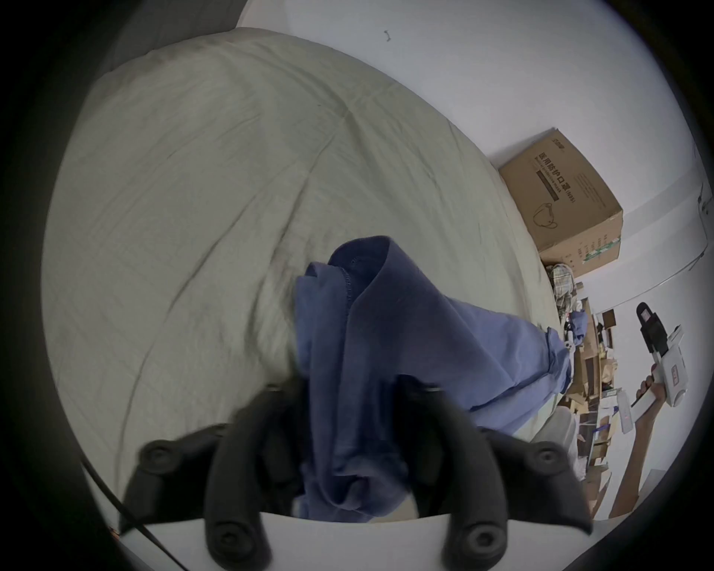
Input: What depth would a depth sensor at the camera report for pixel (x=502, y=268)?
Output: 31.8 cm
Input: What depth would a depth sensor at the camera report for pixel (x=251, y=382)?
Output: 9.0 cm
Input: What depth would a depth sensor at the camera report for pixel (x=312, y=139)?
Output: 17.3 cm
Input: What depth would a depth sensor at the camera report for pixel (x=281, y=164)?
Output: 14.4 cm
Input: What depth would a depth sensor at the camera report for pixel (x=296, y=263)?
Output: 12.4 cm
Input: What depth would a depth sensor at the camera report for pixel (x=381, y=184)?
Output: 20.0 cm
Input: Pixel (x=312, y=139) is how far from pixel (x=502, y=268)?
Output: 35.4 cm
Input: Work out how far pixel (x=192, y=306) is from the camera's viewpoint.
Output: 8.6 cm
